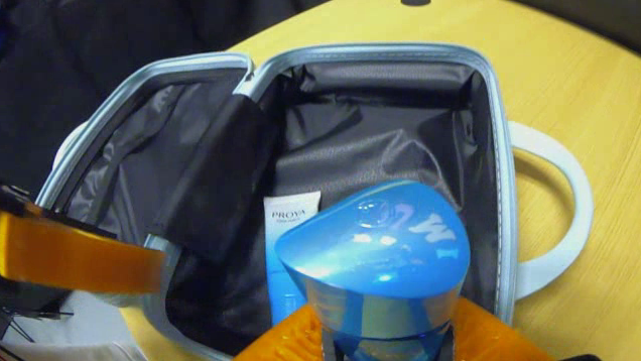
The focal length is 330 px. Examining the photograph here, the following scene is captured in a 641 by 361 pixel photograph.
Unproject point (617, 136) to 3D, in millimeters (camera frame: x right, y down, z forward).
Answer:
(314, -48, 238)

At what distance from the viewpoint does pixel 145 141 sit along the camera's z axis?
33.0 cm

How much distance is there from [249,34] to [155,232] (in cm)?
89.1

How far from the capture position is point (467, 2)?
1.439 feet

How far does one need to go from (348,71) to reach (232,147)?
0.144 m

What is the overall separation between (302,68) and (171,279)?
0.255m

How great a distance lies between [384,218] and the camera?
0.263ft

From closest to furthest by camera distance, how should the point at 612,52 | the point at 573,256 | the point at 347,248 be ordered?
the point at 347,248
the point at 573,256
the point at 612,52

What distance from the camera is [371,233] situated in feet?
0.253

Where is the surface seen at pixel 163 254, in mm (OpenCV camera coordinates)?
(-110, 58, 201)

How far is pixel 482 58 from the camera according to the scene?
0.239 meters

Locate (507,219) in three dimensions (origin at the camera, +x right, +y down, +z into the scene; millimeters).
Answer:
(104, 27, 160)

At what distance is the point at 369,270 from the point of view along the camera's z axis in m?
0.071

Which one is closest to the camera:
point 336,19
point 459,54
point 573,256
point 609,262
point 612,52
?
point 573,256

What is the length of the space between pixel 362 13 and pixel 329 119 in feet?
0.993

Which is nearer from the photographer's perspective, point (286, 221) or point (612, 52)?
point (286, 221)

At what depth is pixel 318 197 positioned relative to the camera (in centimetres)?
27.1

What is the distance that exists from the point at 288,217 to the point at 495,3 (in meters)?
0.517

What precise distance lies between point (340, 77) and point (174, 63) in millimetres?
220

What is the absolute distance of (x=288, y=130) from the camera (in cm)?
32.2

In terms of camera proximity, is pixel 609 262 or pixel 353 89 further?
pixel 353 89

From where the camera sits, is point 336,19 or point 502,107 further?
point 336,19

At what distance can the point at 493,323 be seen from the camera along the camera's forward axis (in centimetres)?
9.9
